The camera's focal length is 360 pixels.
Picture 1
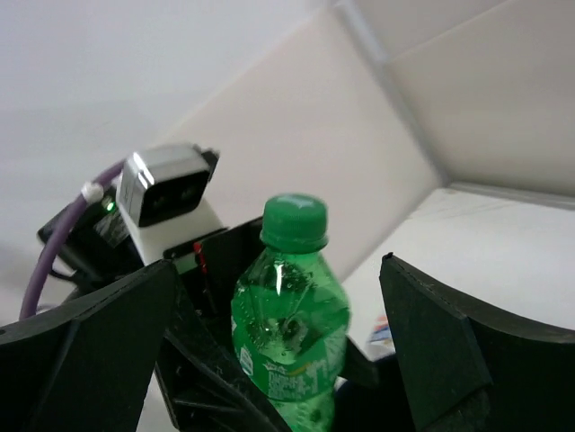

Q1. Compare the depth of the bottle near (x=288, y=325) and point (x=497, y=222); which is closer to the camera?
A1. The bottle near (x=288, y=325).

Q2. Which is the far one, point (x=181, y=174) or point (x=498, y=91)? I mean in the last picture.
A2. Point (x=498, y=91).

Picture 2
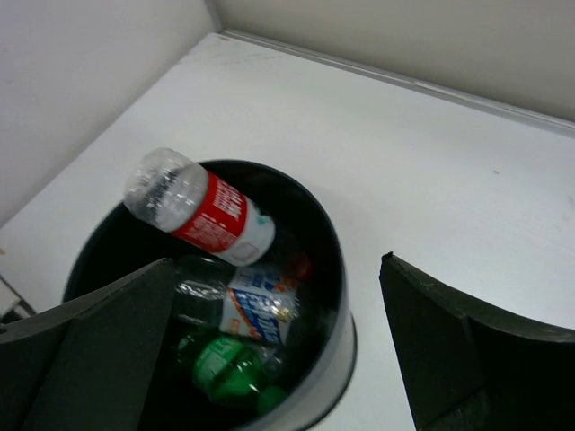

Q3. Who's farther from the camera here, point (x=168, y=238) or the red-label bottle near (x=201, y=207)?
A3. Point (x=168, y=238).

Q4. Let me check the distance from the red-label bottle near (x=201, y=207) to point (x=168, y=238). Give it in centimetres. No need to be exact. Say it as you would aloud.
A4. Ten centimetres.

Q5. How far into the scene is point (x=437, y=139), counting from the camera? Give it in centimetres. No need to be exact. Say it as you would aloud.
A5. Sixty centimetres.

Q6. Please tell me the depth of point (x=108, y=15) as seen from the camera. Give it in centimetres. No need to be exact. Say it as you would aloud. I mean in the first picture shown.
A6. Sixty-eight centimetres.

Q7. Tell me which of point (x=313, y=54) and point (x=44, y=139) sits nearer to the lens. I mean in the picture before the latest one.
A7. Point (x=44, y=139).

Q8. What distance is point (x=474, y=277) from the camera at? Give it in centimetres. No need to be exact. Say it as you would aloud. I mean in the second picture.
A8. Forty-eight centimetres.

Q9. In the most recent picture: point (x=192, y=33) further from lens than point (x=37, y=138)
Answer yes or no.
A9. Yes.

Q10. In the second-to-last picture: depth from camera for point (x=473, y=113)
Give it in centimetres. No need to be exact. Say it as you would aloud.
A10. Seventy-six centimetres.

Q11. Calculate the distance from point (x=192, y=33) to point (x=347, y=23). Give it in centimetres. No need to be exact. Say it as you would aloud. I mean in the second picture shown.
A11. Thirty-nine centimetres.

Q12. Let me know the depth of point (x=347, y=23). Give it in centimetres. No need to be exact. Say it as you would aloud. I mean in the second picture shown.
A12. Seventy centimetres.

